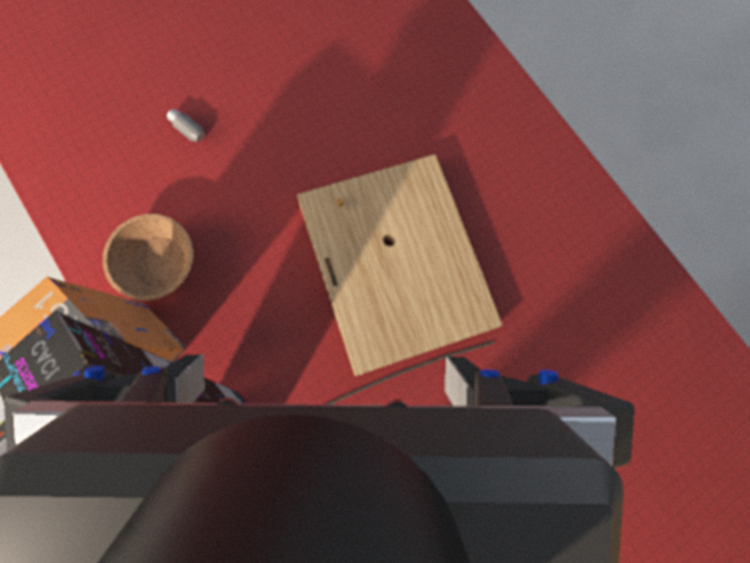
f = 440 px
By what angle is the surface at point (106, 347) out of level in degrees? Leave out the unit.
90
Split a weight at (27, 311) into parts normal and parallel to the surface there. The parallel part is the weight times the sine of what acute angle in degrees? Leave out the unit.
0
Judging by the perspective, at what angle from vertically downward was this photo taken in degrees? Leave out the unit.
11
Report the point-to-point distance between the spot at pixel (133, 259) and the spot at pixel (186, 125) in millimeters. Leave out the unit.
170
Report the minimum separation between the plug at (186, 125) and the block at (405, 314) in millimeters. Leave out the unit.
141
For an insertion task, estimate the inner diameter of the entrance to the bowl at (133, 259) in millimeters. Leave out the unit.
87
